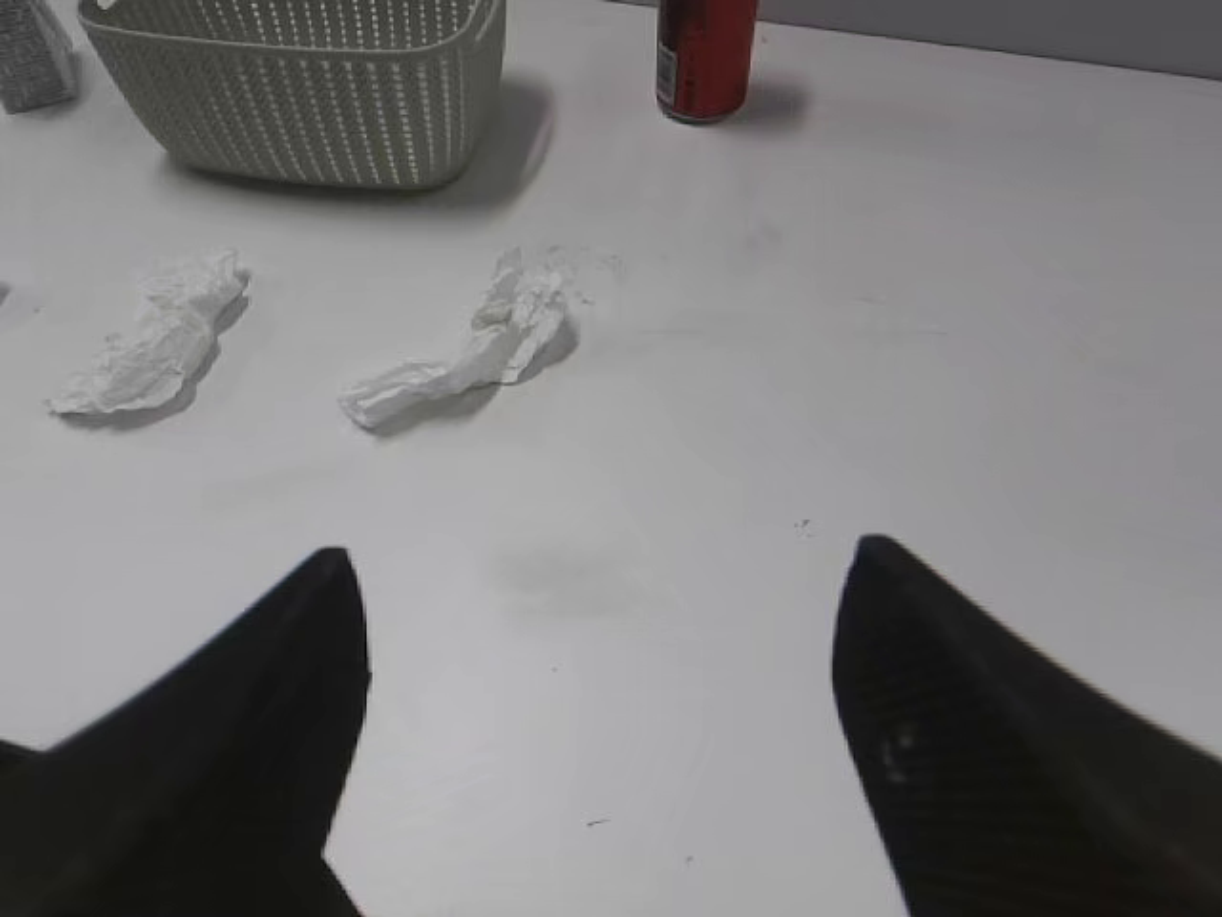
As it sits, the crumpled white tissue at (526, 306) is 2.5 cm tall.
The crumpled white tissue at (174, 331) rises 2.2 cm from the work surface.
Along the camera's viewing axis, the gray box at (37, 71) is 56.0 cm out.
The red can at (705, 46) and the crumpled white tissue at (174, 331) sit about 32.0 cm from each other.
